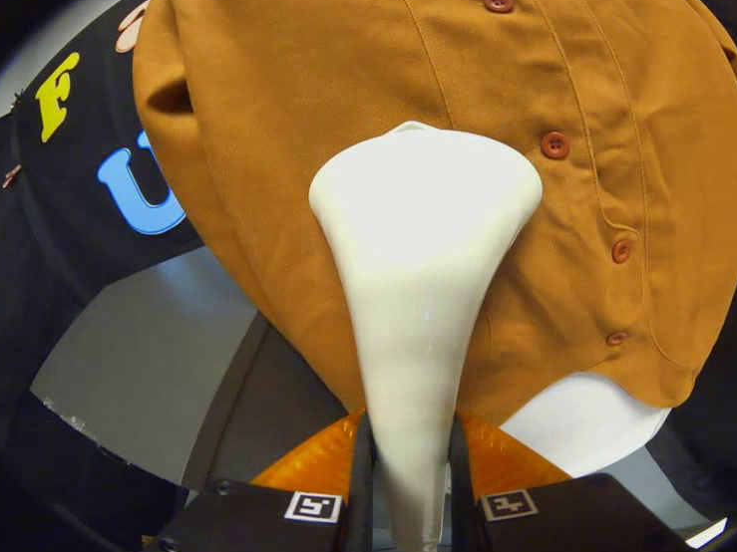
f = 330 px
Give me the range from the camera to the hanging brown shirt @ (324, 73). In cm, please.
~13.7 cm

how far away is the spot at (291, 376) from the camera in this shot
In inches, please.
~8.8 in

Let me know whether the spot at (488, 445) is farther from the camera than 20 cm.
No

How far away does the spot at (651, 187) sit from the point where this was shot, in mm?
~136 mm

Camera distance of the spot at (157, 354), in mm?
~217 mm

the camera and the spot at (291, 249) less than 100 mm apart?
No

